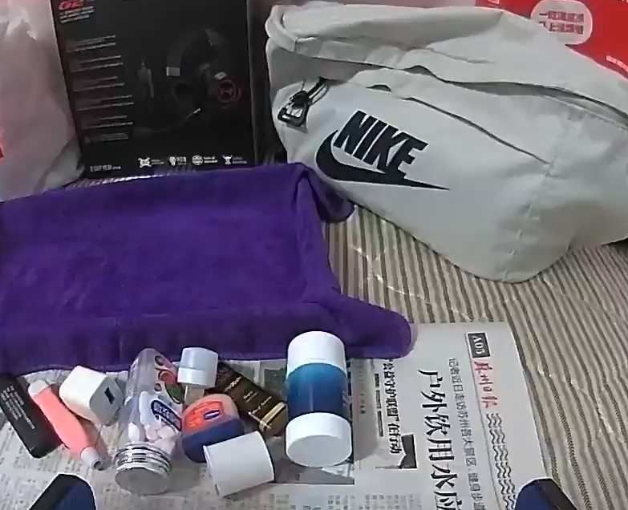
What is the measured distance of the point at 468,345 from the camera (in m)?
0.320

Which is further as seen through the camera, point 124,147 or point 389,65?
point 124,147

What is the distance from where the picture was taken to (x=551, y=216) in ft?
1.112

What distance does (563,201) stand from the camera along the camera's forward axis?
0.326 metres

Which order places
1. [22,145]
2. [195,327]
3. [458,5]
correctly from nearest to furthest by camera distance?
[195,327], [22,145], [458,5]

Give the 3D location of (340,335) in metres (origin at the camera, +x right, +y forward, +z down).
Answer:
(0.017, 0.314, 0.052)

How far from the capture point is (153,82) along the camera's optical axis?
486 millimetres

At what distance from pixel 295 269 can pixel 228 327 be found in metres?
0.103

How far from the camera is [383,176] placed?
42.2cm

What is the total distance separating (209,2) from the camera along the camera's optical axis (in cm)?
43.6

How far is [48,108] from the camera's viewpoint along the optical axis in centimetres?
48.1

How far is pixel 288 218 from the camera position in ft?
1.481

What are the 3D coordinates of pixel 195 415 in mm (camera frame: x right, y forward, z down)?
(-69, 266, 91)

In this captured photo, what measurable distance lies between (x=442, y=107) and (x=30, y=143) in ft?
1.397

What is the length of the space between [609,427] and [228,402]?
0.252 m

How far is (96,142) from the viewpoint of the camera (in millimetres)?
526

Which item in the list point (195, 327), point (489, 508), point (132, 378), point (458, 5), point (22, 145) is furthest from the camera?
point (458, 5)

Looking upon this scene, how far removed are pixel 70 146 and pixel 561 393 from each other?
0.563 metres

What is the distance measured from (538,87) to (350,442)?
272 mm

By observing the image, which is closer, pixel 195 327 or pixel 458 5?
pixel 195 327

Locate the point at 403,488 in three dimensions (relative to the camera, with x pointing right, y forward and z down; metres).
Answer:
(0.050, 0.245, 0.127)

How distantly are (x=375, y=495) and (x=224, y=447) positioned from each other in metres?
0.086

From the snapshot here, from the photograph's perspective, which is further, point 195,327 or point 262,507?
point 195,327
